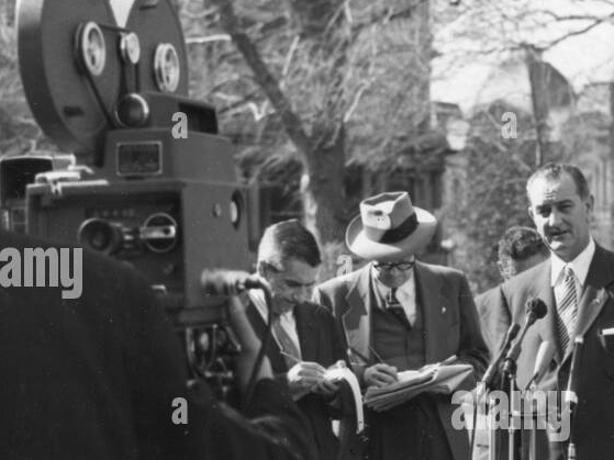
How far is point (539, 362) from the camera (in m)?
6.684
